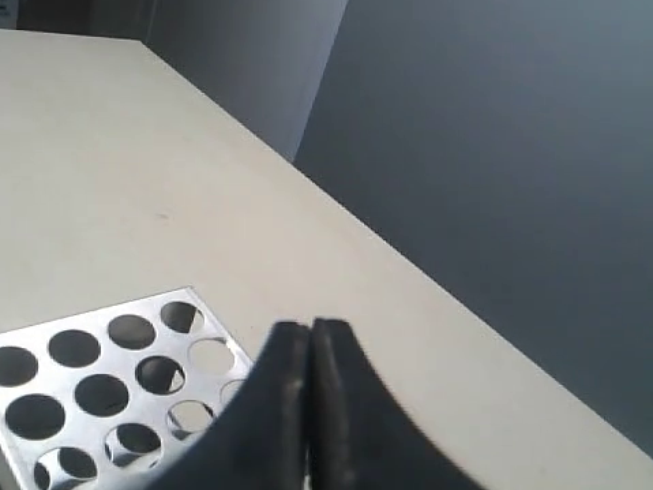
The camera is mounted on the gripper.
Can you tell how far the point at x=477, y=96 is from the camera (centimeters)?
88
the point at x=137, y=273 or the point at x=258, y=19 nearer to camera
point at x=137, y=273
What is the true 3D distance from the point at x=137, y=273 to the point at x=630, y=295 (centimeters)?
56
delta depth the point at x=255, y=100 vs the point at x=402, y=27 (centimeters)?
30
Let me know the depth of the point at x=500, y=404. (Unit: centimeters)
49
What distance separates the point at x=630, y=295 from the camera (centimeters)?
77
